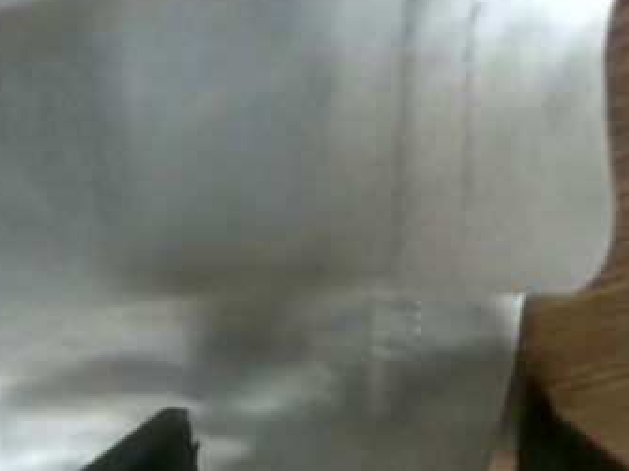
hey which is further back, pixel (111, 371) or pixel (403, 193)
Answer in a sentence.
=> Ranking pixel (111, 371) and pixel (403, 193) by depth, the farther comes out as pixel (111, 371).
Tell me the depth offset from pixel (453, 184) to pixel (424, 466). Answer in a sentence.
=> Compared with pixel (453, 184), pixel (424, 466) is farther from the lens by 2.7cm.
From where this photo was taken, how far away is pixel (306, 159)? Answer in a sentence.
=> The estimated depth of pixel (306, 159) from the camera is 7.8cm.
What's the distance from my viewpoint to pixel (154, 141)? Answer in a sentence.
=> In this image, the depth of pixel (154, 141) is roughly 8.2cm.
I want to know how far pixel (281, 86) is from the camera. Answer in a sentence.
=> Pixel (281, 86) sits 7.3cm from the camera.
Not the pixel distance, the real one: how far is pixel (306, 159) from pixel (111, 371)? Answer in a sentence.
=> The direct distance between pixel (306, 159) and pixel (111, 371) works out to 5.5cm.
